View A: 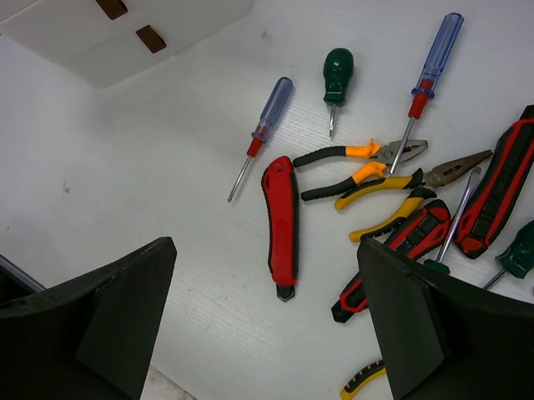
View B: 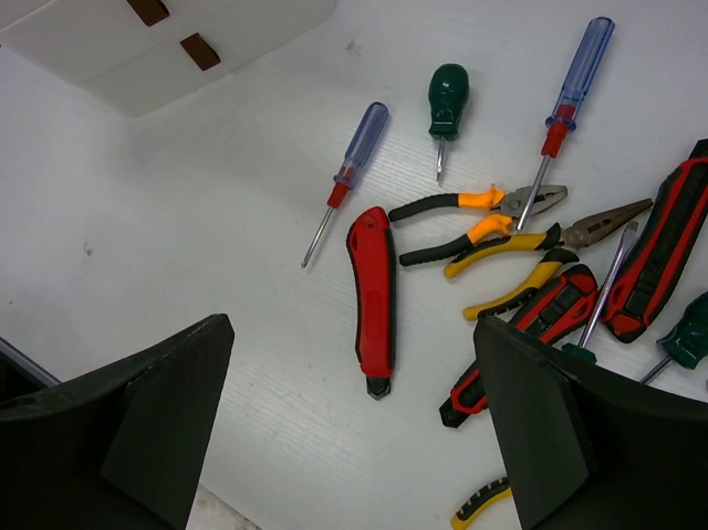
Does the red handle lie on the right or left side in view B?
Right
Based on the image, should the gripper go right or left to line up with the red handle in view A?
Right
